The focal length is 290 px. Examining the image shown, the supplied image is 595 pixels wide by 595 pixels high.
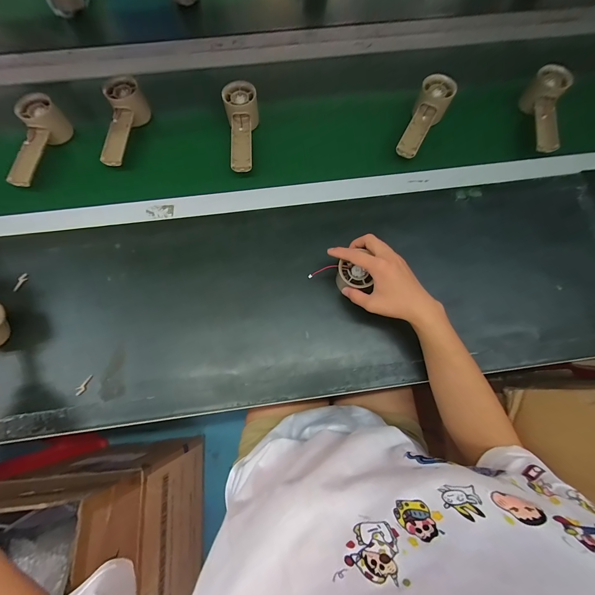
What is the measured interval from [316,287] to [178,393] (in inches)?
9.61

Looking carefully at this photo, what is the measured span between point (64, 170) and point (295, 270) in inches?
20.04

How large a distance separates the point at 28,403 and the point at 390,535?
485 millimetres

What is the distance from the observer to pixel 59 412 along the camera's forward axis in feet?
1.262

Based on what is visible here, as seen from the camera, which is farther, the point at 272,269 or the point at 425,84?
the point at 425,84

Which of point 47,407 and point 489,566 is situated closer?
point 489,566

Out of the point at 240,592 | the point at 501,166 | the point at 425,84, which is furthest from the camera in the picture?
the point at 501,166

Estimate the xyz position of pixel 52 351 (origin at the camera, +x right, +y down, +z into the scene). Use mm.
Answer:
(-353, 78, 415)

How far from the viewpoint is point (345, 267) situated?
0.404 metres

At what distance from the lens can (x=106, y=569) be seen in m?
0.267

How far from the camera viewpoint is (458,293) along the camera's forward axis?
0.489 meters

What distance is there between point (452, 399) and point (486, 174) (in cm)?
68.2

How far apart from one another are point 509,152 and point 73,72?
2.929 feet

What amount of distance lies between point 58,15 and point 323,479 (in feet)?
3.305

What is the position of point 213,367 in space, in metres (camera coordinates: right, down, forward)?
(-0.121, 0.101, 0.412)

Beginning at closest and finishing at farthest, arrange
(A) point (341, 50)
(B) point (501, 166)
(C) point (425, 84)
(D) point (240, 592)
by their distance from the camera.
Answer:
(D) point (240, 592), (C) point (425, 84), (A) point (341, 50), (B) point (501, 166)

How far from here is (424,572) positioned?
0.173 m

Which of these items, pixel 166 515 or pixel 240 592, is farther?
pixel 166 515

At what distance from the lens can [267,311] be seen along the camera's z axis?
42.6cm

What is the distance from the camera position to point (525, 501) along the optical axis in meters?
0.222

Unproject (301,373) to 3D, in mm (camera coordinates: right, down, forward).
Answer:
(6, 107, 407)

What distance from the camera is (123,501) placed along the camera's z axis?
0.578 meters

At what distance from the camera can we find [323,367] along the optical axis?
0.409 m
